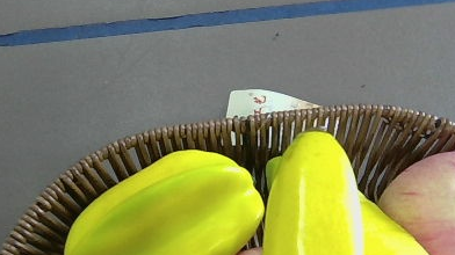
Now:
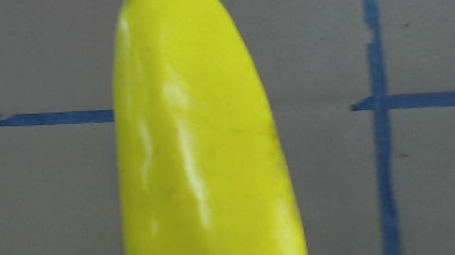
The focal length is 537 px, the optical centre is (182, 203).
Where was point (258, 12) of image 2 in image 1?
out of view
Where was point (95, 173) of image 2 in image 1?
out of view
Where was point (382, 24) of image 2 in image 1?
out of view
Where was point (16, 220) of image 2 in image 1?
out of view
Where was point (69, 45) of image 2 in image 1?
out of view
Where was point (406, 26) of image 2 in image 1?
out of view
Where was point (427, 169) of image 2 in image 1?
out of view
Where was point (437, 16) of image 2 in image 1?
out of view
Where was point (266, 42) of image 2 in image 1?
out of view
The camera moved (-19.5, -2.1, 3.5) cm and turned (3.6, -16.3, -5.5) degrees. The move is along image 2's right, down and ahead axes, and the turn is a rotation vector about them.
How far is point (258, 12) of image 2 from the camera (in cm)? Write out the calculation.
Same point in image 1: out of view, so can't triangulate
Depth by eye ≈ 38.4 cm
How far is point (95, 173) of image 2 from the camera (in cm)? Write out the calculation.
Same point in image 1: out of view, so can't triangulate
Depth by eye ≈ 36.7 cm
